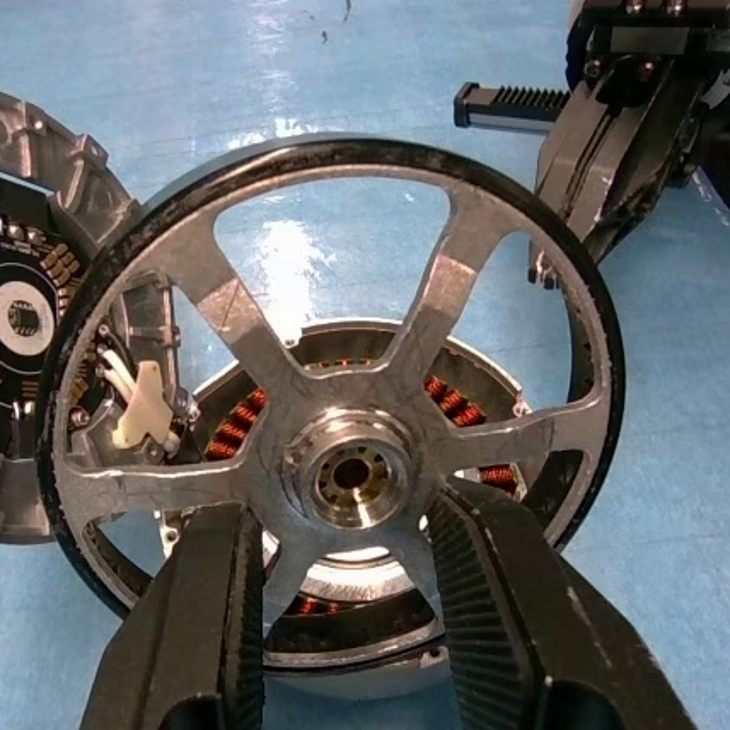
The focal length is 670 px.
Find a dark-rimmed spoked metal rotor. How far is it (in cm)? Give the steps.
Pixel: (350, 452)
Opposite edges: (40, 411), (619, 344)
Apparent size = √((619 − 40)² + (411 − 344)²) = 583 px
Real size ≈ 8.1 cm
Depth = focal length × real size / apparent size = 670 × 8.1 / 583 = 9.3 cm
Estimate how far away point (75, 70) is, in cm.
33.2
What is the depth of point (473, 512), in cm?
8.3
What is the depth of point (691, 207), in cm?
24.3
